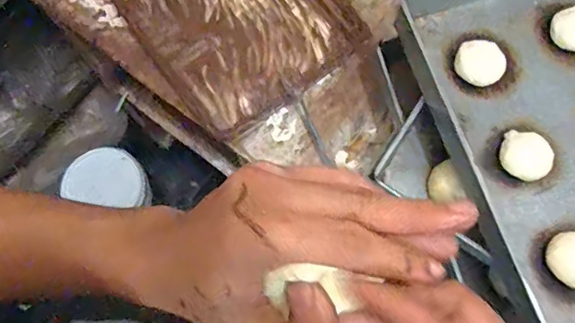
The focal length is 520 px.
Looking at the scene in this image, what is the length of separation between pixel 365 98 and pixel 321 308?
23.76 inches

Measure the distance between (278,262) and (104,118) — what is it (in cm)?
145.4

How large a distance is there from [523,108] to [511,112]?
1.6cm

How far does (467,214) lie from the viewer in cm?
23.6

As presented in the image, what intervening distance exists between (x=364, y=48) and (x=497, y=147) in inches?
11.28

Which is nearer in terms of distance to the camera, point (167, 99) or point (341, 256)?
point (341, 256)

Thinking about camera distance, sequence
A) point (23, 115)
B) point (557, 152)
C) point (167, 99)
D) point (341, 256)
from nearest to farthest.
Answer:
1. point (341, 256)
2. point (557, 152)
3. point (167, 99)
4. point (23, 115)

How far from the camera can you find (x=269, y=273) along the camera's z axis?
0.24 meters

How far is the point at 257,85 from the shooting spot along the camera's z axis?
0.80 meters

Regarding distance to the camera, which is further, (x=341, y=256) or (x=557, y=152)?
(x=557, y=152)

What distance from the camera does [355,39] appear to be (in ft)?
2.60

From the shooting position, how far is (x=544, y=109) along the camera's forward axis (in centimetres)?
60.4

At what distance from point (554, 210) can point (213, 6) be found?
57.7 cm

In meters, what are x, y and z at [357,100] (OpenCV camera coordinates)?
(0.109, -0.097, 0.805)

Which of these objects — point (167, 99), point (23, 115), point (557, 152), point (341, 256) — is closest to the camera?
point (341, 256)

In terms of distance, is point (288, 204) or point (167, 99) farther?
point (167, 99)

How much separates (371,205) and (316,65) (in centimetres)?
61.1

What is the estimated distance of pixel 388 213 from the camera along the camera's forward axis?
0.24 m

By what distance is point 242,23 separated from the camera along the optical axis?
0.83 metres

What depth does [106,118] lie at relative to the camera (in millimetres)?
1566

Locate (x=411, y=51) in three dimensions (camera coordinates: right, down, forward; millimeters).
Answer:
(151, -136, 631)

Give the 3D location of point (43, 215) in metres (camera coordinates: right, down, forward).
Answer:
(-0.147, 0.032, 0.308)

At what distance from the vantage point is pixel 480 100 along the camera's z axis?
607 millimetres
